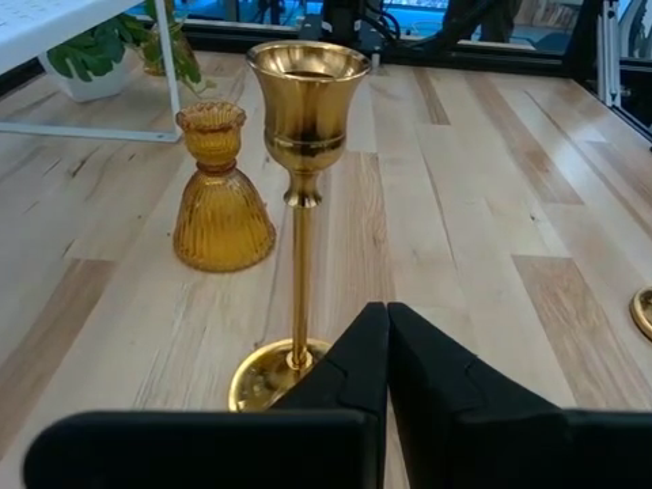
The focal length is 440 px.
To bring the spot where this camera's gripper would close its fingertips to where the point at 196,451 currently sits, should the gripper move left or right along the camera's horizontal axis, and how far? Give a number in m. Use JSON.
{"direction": "left", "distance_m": 0.026}

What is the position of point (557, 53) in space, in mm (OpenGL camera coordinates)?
(396, 326, -730)

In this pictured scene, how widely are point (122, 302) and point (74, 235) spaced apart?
0.291 ft

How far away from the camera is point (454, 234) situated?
354 mm

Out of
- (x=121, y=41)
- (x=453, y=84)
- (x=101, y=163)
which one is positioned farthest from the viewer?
(x=453, y=84)

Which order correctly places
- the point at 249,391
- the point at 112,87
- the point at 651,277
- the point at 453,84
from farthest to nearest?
the point at 453,84
the point at 112,87
the point at 651,277
the point at 249,391

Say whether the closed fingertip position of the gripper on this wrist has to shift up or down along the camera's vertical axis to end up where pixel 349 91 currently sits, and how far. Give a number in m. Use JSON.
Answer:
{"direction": "up", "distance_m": 0.064}

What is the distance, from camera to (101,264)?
12.16 inches

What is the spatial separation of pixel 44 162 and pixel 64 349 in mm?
241

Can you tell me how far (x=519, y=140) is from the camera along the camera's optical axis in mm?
509

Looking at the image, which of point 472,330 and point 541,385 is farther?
point 472,330

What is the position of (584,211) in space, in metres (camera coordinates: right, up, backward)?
(0.238, 0.030, -0.390)

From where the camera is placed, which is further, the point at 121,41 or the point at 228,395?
the point at 121,41

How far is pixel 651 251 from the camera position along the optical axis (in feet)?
1.133

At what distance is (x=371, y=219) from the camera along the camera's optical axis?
0.365 m

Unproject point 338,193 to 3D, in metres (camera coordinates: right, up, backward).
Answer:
(0.012, 0.045, -0.394)

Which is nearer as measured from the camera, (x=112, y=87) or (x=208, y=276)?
(x=208, y=276)

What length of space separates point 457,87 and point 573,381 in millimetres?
518

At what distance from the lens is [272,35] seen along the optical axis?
0.721 metres

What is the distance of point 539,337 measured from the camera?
0.886 ft

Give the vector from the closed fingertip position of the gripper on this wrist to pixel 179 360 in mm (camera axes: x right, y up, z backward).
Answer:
(-97, -44, -140)

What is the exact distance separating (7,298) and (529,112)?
0.603m

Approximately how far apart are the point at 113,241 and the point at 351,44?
497 millimetres

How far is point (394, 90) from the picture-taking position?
0.626m

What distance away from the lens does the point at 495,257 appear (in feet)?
1.090

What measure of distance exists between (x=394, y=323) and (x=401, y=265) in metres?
0.233

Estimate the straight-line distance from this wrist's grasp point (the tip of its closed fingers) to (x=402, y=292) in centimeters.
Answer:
19.4
